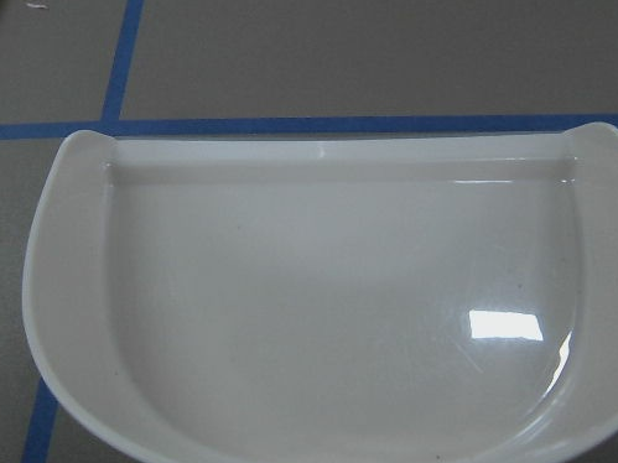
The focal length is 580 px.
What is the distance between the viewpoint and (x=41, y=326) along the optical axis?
20.3 cm

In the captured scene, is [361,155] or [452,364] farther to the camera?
[361,155]

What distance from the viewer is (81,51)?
0.332 m

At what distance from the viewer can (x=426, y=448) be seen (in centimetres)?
21.5

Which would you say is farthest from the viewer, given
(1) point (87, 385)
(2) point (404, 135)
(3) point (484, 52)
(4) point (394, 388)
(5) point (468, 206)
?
(3) point (484, 52)

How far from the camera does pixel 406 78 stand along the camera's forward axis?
0.306 metres

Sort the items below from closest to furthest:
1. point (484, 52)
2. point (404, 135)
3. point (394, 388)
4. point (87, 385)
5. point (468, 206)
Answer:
point (87, 385) → point (394, 388) → point (468, 206) → point (404, 135) → point (484, 52)

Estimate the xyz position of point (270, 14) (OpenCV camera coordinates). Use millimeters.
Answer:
(-22, -125, 334)

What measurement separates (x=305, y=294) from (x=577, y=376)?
11.2 cm

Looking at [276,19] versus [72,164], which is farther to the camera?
[276,19]

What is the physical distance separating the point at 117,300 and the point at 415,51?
0.201 m

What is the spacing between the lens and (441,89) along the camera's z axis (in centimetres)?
30.1

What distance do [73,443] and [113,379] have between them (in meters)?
0.039

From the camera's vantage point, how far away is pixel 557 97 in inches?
11.55

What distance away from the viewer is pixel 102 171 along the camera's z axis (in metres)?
0.276

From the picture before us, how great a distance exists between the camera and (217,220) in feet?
0.866

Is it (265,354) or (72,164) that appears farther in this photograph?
(72,164)

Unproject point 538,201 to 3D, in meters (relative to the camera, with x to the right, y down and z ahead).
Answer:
(0.103, -0.014, 0.258)

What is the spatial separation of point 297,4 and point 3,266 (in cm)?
21.2

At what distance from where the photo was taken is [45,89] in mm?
321

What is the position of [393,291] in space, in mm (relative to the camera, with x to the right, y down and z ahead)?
(36, 26, 244)

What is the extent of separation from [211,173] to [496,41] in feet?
0.561

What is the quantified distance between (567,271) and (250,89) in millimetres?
182
